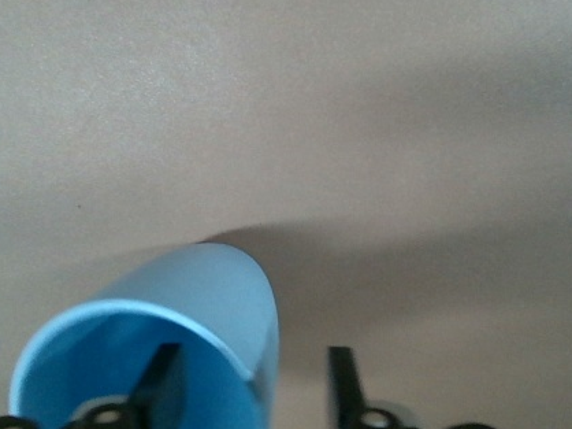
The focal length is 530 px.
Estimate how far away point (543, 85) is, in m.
0.225
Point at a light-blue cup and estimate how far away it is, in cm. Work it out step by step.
Position in the image: (203, 298)
Edges: (19, 362), (273, 390)
Size in pixels = √((273 - 19)² + (390 - 362)²) = 256 px
Actual size ≈ 7.6 cm
Distance from the camera = focal length × actual size / size in pixels = 530 × 7.6 / 256 = 15.7 cm
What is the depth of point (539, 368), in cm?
24.9
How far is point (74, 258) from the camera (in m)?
0.257
